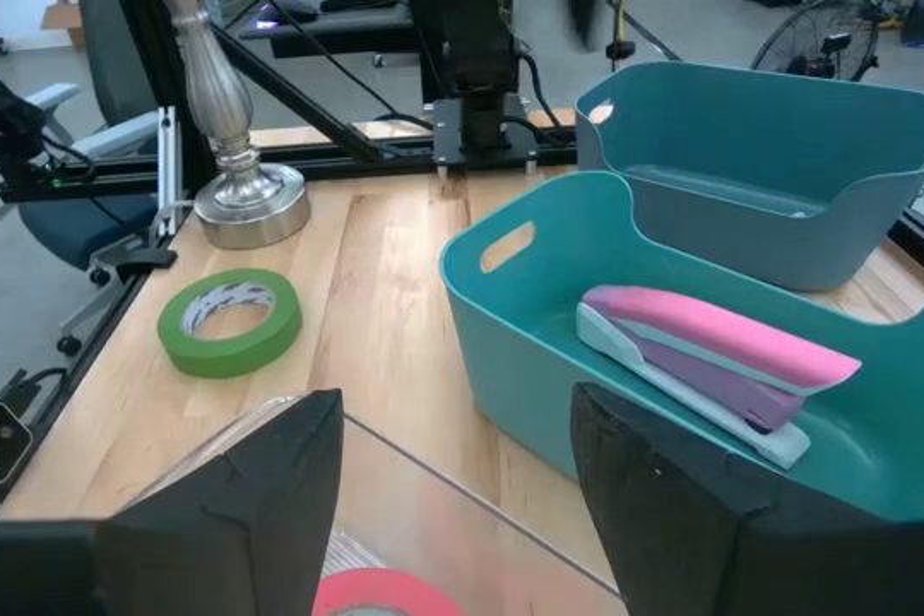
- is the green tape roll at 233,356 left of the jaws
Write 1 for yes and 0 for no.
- 1
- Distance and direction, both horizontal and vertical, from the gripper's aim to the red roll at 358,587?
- About 37 millimeters left and 177 millimeters down.
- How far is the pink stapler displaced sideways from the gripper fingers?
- My estimate is 189 millimeters right.
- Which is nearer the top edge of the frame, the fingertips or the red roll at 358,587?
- The fingertips are nearer the top of the frame than the red roll at 358,587.
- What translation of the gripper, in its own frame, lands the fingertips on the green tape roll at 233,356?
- Move the gripper 150 millimeters left, 132 millimeters down and 303 millimeters forward.
